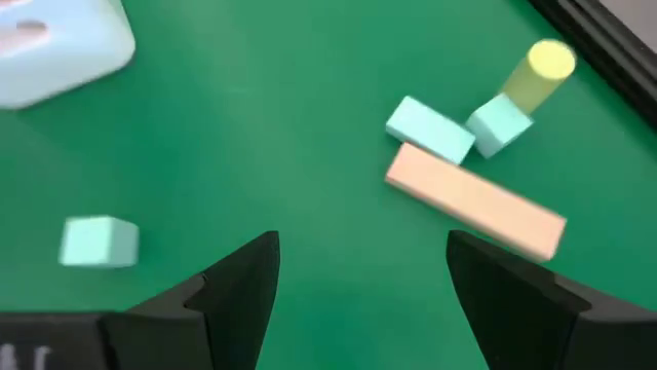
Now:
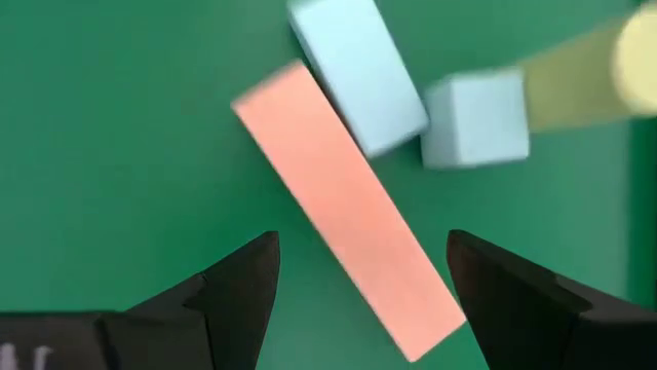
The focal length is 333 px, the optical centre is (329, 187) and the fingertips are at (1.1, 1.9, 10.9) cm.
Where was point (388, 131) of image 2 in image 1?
[459, 150]
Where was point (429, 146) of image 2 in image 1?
[482, 148]
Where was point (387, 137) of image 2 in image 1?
[461, 153]
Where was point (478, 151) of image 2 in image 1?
[507, 135]
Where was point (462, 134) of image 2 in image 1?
[495, 132]
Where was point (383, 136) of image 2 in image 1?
[459, 154]
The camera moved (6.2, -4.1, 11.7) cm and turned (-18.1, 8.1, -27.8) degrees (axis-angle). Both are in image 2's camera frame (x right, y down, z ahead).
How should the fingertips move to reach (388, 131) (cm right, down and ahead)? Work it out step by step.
Match in image 1: (459, 150)
Lens distortion: small
Without the rotation = (459, 150) rotated by (18.1, -8.1, 27.8) degrees = (442, 102)
Disparity in x = 442 − 388 = 54 px
Pixels from centre = 442 − 329 = 113 px
Depth = (focal length × move right − pixels from centre × move ahead) / disparity = (333 × 6.2 − 113 × 11.7) / 54 = (2064.6 − 1322.1) / 54 = 742.5 / 54 = 13.8 cm
Right of the camera = (x − centre x) × depth / focal length = (388 − 329) × 13.8 / 333 = 2.4 cm
Down from the camera = (y − centre y) × depth / focal length = (131 − 187) × 13.8 / 333 = -2.3 cm
Offset = (right, down, depth) − fingertips = (2.4, -2.3, 13.8) − (1.1, 1.9, 10.9) = (1.3, -4.2, 2.9) cm
Between the fingers? no
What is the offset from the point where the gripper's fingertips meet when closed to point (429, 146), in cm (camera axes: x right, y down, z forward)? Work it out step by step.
Match in image 1: (482, 148)
Lens distortion: small
Without the rotation = (482, 148) rotated by (18.1, -8.1, 27.8) degrees = (461, 111)
Disparity in y = 111 − 146 = -35 px
Pixels from centre = 111 − 187 = -76 px
Depth = (focal length × move down − pixels from centre × move ahead) / disparity = (333 × (-4.1) − (-76) × 11.7) / (-35) = (-1365.3 − (-889.2)) / (-35) = -476.1 / (-35) = 13.6 cm
Right of the camera = (x − centre x) × depth / focal length = (429 − 329) × 13.6 / 333 = 4.1 cm
Down from the camera = (y − centre y) × depth / focal length = (146 − 187) × 13.6 / 333 = -1.7 cm
Offset = (right, down, depth) − fingertips = (4.1, -1.7, 13.6) − (1.1, 1.9, 10.9) = (3.0, -3.6, 2.7) cm
Between the fingers? no
